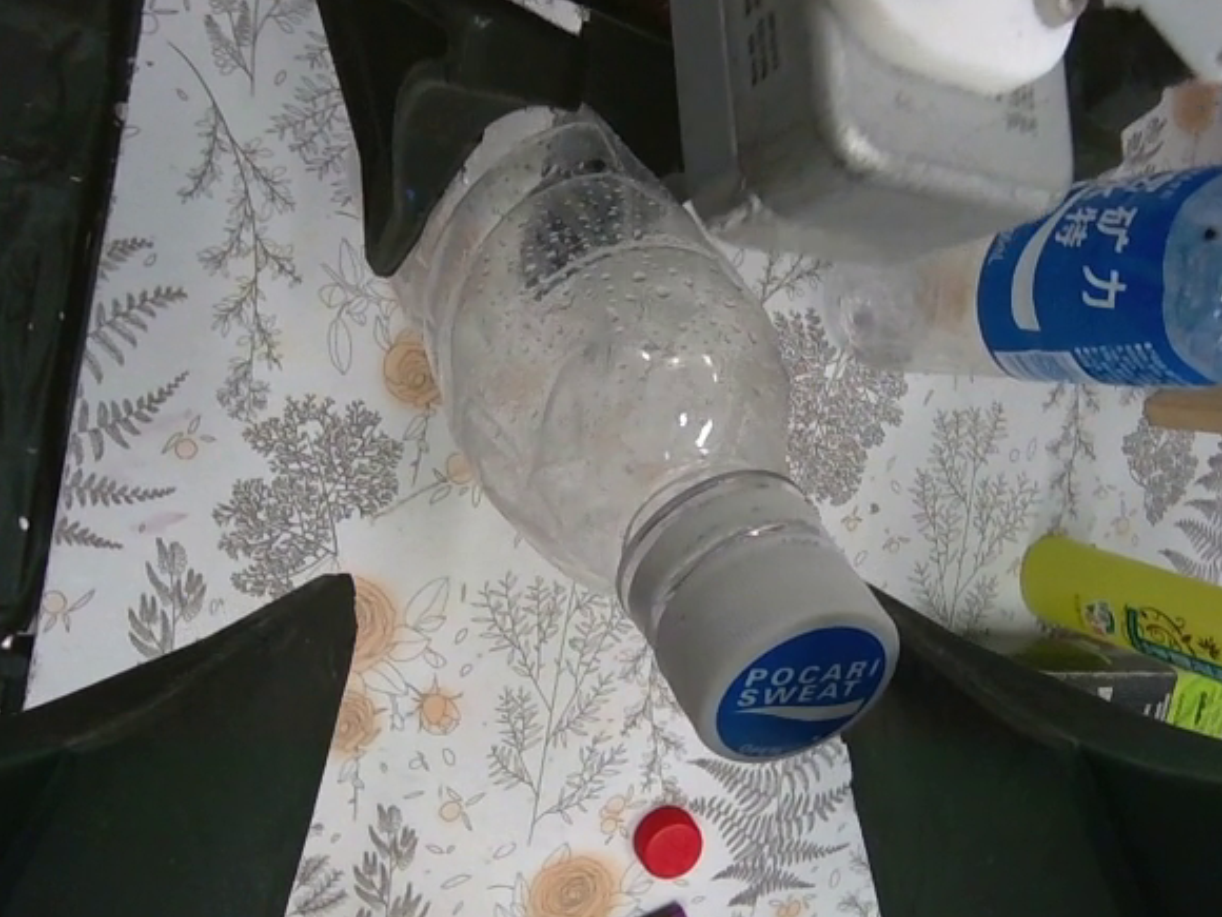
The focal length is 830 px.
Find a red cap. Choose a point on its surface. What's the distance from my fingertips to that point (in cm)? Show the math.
Where the fingertips would meet: at (585, 592), depth ≈ 14.9 cm
Red cap: at (668, 844), depth ≈ 38.5 cm
Forward = object depth - fingertip depth = 38.5 - 14.9 = 23.6 cm
Right of the fingertips ≈ 3.7 cm
Down from the fingertips ≈ 14.8 cm
Straight-line distance = √(forward² + right² + down²) = √(23.6² + 3.7² + 14.8²) = 28.1 cm
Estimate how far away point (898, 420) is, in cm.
39.6
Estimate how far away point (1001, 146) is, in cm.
9.2
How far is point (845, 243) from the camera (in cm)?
10.1
